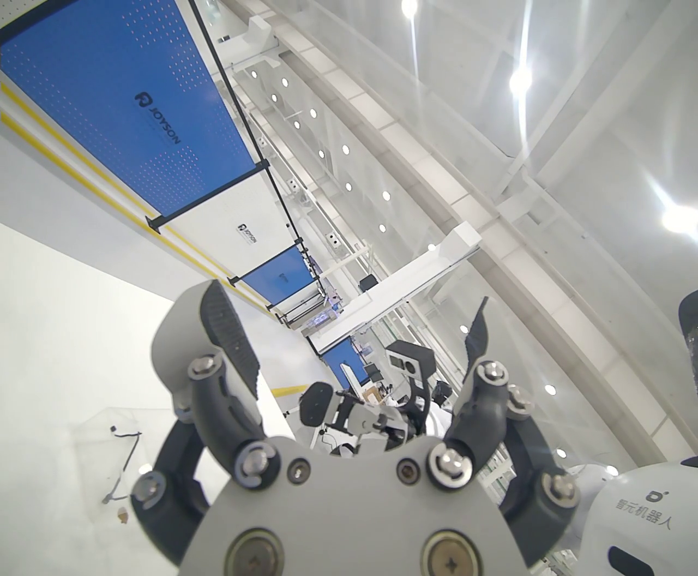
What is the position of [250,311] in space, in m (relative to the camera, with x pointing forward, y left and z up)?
(3.369, 1.369, -0.315)

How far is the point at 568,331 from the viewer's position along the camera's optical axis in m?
4.100

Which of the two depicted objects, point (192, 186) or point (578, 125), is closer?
point (192, 186)

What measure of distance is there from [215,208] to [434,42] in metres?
3.956

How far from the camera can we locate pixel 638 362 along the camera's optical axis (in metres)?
3.828

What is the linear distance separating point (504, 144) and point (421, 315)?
3796mm

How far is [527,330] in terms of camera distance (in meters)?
4.894

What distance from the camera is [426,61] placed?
388.8 centimetres

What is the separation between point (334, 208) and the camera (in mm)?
6382

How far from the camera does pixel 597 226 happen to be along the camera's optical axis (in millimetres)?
3438

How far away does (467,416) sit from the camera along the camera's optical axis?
0.236 ft

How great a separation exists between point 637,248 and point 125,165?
18.077 ft

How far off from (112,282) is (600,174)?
15.312ft

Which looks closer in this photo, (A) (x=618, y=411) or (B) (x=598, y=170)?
(B) (x=598, y=170)

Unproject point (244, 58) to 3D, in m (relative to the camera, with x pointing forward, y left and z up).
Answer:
(5.087, 2.292, 4.707)

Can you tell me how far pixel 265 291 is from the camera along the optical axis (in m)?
4.092

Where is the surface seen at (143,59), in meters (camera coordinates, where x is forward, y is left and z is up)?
(1.309, 1.173, 1.260)

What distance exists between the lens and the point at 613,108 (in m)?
2.618

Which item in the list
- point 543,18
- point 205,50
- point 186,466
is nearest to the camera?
point 186,466

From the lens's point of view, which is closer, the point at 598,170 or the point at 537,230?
the point at 598,170

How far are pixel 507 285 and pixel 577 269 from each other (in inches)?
44.83

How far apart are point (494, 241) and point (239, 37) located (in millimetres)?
6239

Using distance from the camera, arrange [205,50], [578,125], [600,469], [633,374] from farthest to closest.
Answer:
[633,374] → [578,125] → [205,50] → [600,469]
